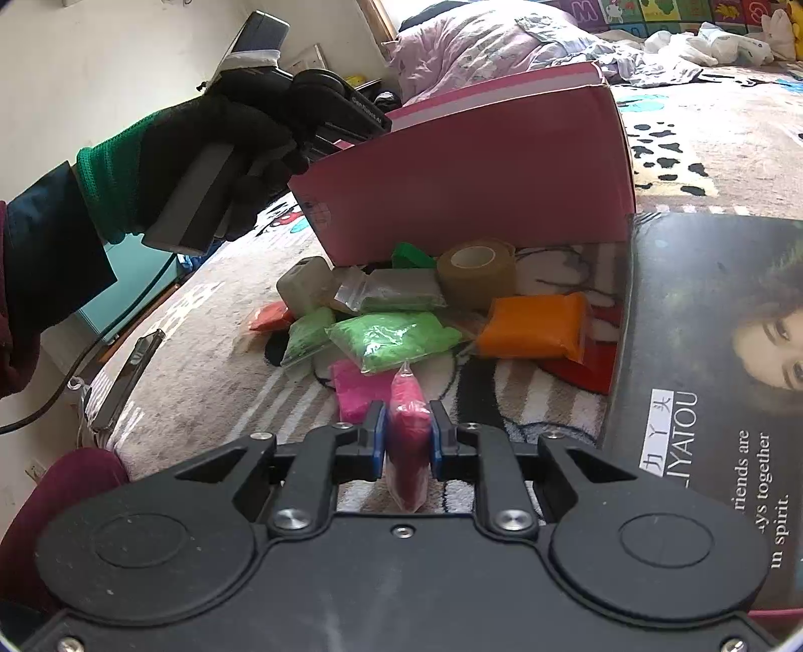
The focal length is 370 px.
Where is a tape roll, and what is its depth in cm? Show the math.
Position in the image: (475, 272)
Endpoints: (438, 276), (515, 274)
Apparent span = √((515 − 438)² + (276 − 274)²) = 77 px
True span ≈ 4.6 cm
Distance from the camera = focal length × true span / apparent span = 370 × 4.6 / 77 = 22.1 cm
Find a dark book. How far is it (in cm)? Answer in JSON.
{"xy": [706, 406], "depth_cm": 9.3}
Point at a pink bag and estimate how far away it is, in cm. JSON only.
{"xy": [408, 444], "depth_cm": 10.9}
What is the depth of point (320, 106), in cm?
21.5
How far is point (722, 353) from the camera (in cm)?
10.2
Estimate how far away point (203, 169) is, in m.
0.20
